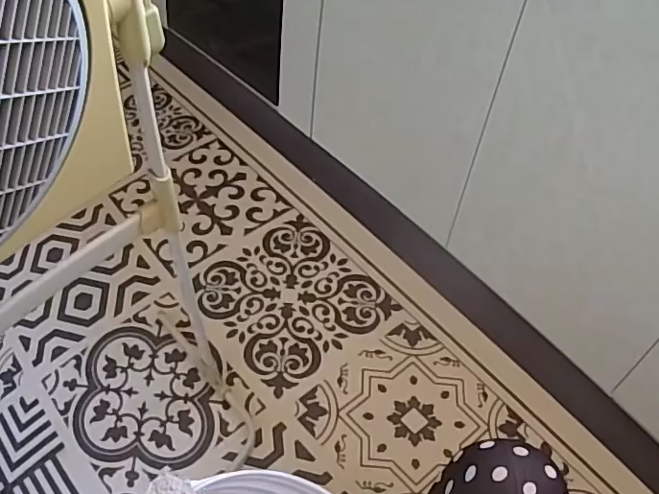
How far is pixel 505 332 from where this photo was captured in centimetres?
108.6

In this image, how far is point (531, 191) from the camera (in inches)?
36.63

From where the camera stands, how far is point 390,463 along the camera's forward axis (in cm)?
92.2

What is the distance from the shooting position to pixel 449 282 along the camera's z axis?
3.833 feet

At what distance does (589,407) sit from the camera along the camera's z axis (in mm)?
965

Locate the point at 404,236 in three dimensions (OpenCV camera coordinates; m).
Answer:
(0.156, -0.023, 1.239)

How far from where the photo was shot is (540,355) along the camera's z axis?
1040mm

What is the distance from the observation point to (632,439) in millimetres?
908

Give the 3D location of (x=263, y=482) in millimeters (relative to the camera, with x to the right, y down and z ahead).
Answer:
(-67, 218, 526)

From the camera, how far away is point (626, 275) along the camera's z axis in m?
0.840

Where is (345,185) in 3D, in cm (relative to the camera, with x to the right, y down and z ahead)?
(3.4, -14.0, 135.5)

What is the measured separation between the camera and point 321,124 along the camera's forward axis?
4.271 ft
